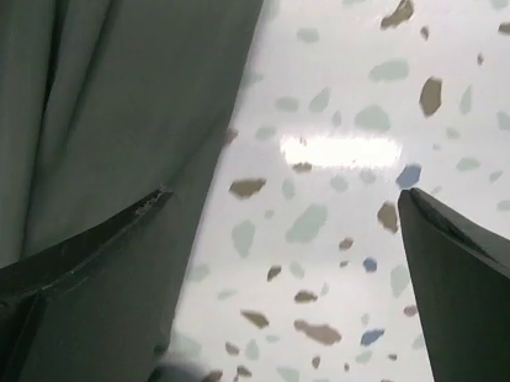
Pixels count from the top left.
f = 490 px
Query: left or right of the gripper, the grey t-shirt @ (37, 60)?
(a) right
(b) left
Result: b
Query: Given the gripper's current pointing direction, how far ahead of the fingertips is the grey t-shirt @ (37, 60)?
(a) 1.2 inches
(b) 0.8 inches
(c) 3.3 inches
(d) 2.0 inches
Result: c
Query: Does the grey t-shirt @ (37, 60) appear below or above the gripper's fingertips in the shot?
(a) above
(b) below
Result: a
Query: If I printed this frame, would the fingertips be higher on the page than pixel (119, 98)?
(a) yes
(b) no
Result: b
